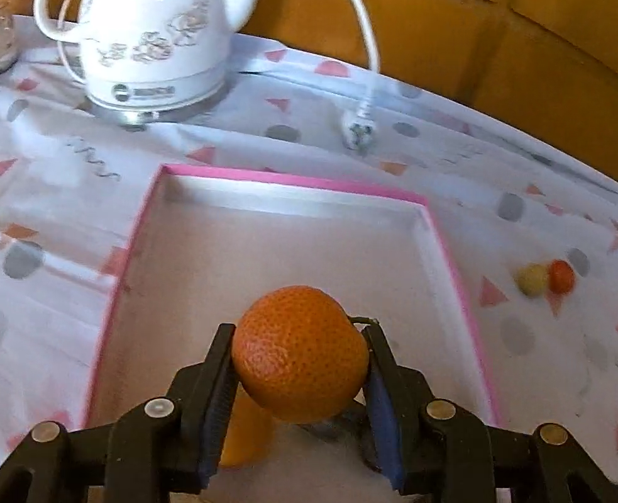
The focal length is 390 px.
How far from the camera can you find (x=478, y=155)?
0.39 m

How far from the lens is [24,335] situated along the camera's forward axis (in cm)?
16.7

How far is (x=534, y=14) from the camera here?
32.6 centimetres

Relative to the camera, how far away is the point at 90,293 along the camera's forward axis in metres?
0.19

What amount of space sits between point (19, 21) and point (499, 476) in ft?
2.23

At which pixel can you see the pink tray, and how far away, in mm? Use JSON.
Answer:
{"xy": [391, 245], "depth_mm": 264}

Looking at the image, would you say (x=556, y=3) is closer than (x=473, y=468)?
No

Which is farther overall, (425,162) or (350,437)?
(425,162)

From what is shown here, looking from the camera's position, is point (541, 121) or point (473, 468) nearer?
point (473, 468)

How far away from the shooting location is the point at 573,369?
0.23 meters

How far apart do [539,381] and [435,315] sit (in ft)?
0.30

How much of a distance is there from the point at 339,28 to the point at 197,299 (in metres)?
0.35

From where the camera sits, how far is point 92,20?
0.24 metres

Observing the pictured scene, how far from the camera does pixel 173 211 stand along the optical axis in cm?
24.1

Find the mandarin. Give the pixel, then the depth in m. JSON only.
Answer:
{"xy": [299, 354], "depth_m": 0.092}

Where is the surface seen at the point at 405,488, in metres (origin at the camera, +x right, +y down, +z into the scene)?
(0.020, 0.049, 0.067)

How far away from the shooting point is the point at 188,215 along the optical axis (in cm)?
24.3

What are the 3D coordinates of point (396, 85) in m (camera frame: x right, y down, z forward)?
(0.098, -0.183, 0.394)

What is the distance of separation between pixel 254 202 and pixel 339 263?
69mm
